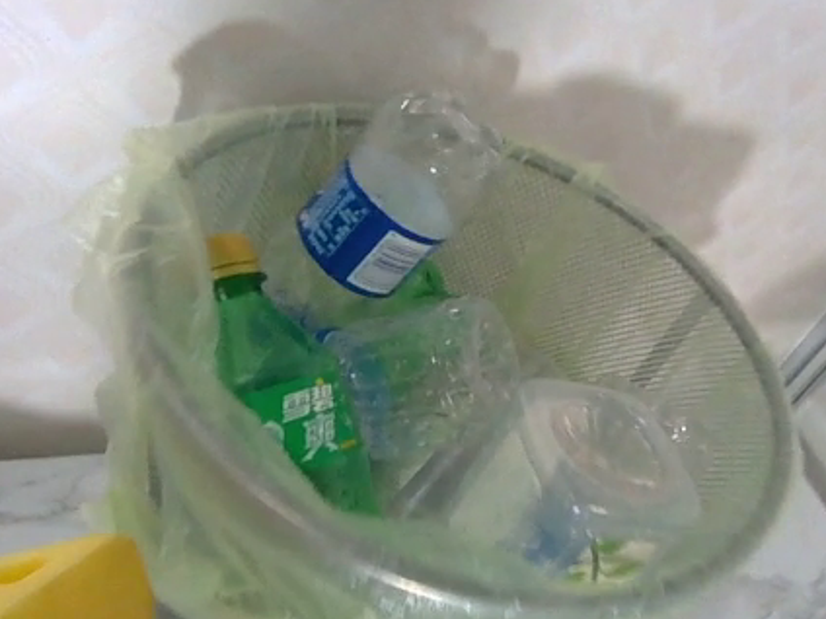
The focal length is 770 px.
Along where the gripper points, the separation between its tips and the green bottle located at [277, 370] is 16 cm.
Centering the tool tip on the green bottle located at [277, 370] calls for a sideways translation of 9 cm to the left.
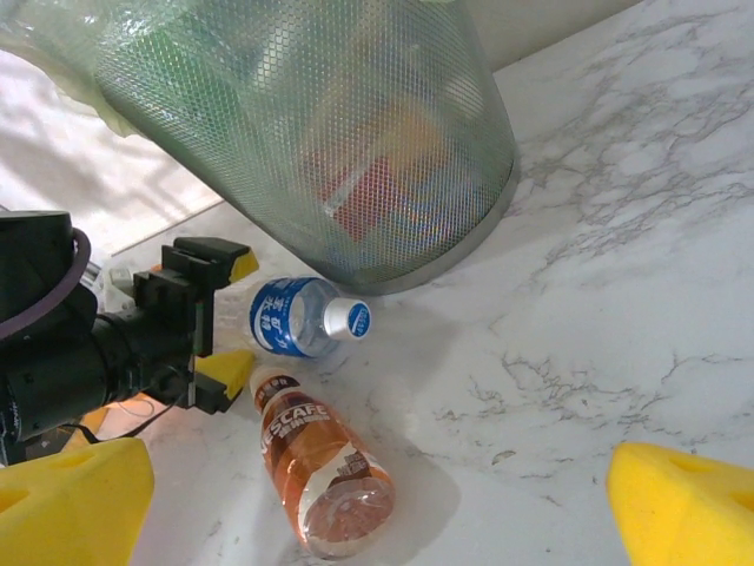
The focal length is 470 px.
Along where the gripper points, the separation between its tips and the blue label located at [271, 307] is 24 cm.
Centering the tool tip on the blue label located at [271, 307] calls for a sideways translation of 8 cm to the left.
